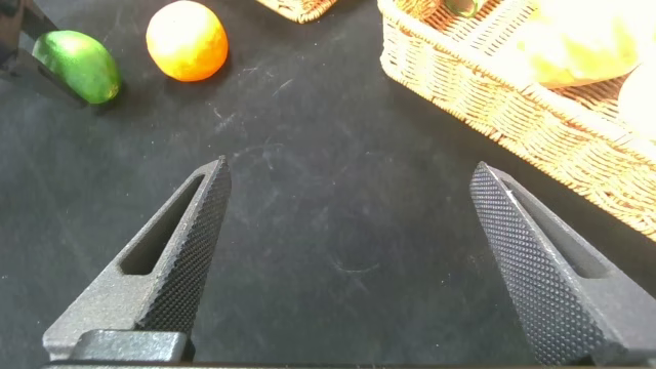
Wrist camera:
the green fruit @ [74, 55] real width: 5.1 cm
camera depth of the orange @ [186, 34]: 30.0 cm
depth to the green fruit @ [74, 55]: 31.3 cm
